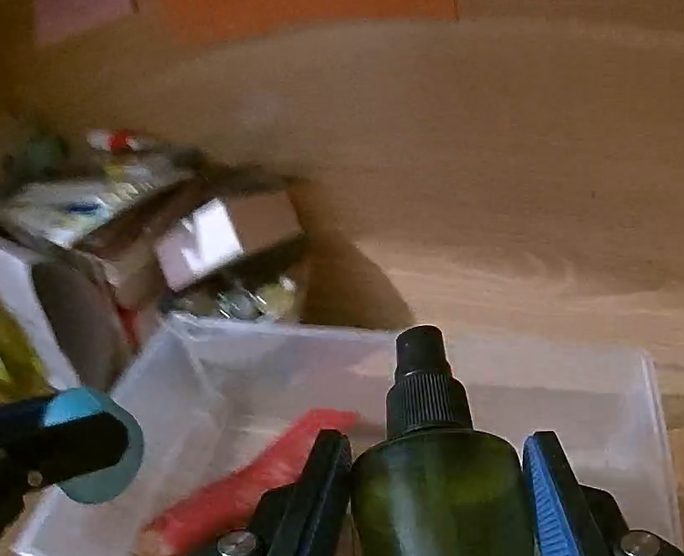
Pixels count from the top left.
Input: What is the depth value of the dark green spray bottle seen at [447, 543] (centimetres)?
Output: around 8.7 centimetres
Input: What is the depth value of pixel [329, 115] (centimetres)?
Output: around 31.1 centimetres
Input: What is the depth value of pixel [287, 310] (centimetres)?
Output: around 32.3 centimetres
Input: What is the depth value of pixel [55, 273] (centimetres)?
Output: around 29.7 centimetres
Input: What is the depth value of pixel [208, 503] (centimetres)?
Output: around 23.8 centimetres
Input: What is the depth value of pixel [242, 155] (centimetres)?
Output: around 35.7 centimetres
